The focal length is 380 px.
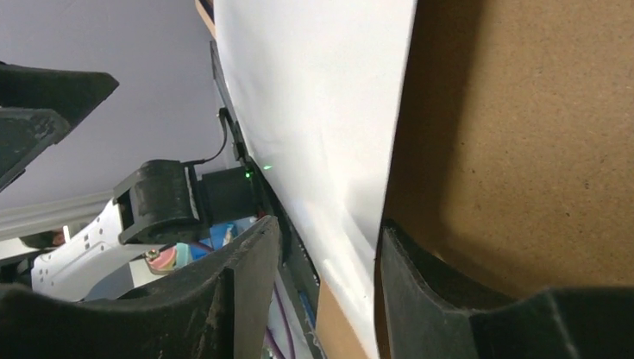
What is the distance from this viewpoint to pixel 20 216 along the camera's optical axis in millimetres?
717

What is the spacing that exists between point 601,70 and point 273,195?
35.9 cm

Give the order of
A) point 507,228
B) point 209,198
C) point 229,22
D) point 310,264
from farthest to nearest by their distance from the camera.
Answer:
1. point 209,198
2. point 310,264
3. point 229,22
4. point 507,228

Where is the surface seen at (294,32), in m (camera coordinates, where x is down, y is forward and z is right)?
(-0.071, 0.182, -0.011)

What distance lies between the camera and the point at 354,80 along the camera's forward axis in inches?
5.57

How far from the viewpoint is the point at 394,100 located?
0.120 metres

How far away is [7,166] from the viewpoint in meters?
0.222

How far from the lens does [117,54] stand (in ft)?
1.920

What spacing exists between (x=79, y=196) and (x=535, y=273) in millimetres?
822

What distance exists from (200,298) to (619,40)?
3.77 inches

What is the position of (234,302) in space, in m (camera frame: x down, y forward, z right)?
(0.029, 0.089, -0.019)

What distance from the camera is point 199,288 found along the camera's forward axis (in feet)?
0.258

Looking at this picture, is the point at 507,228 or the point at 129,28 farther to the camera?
the point at 129,28

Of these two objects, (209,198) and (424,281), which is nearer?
(424,281)

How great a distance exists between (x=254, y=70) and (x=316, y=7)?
11.1 centimetres

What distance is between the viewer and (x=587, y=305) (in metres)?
0.031

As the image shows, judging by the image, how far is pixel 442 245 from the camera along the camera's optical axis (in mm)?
139

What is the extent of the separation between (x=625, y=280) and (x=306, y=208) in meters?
0.182

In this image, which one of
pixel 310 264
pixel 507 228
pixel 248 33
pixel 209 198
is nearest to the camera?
pixel 507 228

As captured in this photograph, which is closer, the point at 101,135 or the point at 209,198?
the point at 209,198

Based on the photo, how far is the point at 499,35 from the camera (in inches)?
3.72

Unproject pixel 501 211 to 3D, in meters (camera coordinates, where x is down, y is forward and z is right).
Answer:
(0.010, 0.107, 0.055)

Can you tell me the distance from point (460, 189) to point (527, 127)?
3.5 cm
